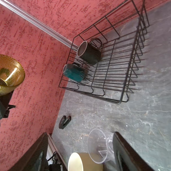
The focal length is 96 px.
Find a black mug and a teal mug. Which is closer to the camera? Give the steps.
Black mug: pixel (89, 53), depth ≈ 46.4 cm
Teal mug: pixel (73, 72), depth ≈ 53.7 cm
Comparison: 46.4 < 53.7
Answer: black mug
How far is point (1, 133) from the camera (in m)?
0.625
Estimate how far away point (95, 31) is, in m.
0.621
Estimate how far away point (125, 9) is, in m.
0.430
